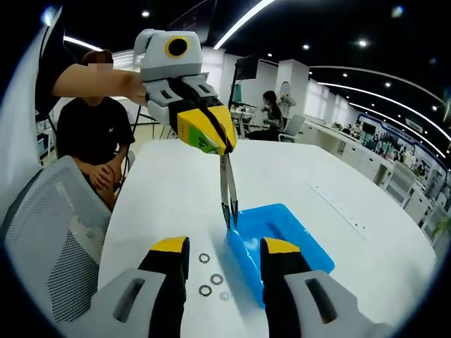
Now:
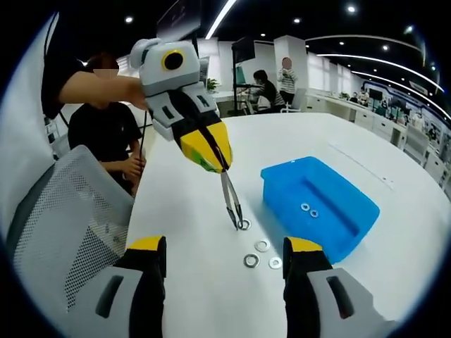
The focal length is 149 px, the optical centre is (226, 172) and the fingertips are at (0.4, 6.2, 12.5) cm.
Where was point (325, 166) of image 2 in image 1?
[291, 215]
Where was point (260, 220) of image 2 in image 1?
[219, 257]
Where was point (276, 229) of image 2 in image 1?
[232, 267]
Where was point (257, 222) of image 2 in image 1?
[216, 259]
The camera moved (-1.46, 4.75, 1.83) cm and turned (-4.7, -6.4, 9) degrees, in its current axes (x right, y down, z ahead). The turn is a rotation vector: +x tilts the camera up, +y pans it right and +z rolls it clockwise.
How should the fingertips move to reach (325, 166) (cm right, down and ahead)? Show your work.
Same point in image 1: (291, 215)
Lens distortion: too large to triangulate
Depth by eye: about 21.7 cm
Right of the camera: about 17.3 cm
Down from the camera: about -1.0 cm
Offset = (right, down, depth) - fingertips = (17.3, -1.0, 21.7) - (0.4, 6.2, 12.5) = (16.9, -7.2, 9.2) cm
Would closing now pinch that exact spot? no
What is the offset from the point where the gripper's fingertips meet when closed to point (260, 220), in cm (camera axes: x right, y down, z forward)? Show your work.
Same point in image 1: (219, 257)
Lens distortion: too large to triangulate
Depth by eye: about 20.4 cm
Right of the camera: about 4.9 cm
Down from the camera: about 7.1 cm
Offset = (right, down, depth) - fingertips = (4.9, 7.1, 20.4) - (0.4, 6.2, 12.5) = (4.5, 0.9, 7.9) cm
Would closing now pinch that exact spot? no
